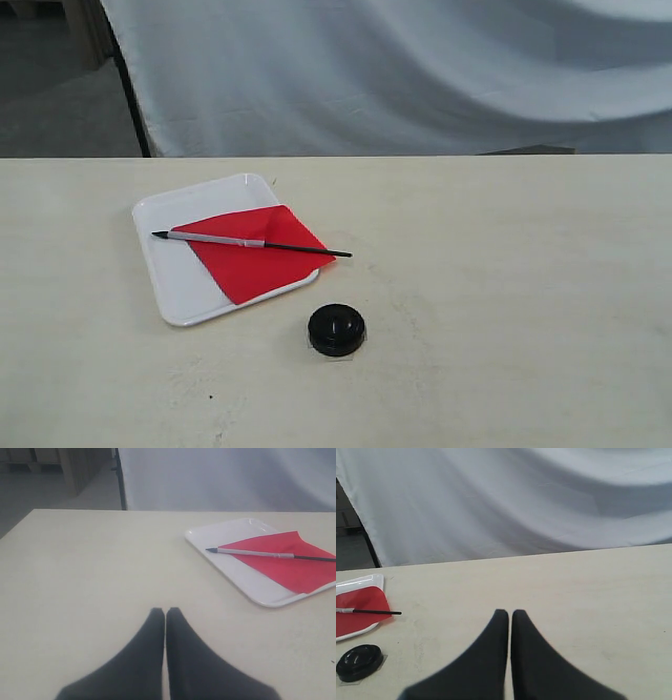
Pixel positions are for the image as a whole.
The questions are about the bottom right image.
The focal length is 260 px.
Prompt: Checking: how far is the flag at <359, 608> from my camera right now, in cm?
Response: 54.9 cm

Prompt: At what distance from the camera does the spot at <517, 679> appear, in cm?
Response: 8.6 cm

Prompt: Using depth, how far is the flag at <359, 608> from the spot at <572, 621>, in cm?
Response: 43.2 cm

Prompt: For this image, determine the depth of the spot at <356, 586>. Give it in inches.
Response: 26.1 in

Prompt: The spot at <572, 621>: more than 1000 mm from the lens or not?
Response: Nope

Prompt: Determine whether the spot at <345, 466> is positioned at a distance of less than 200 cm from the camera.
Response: Yep

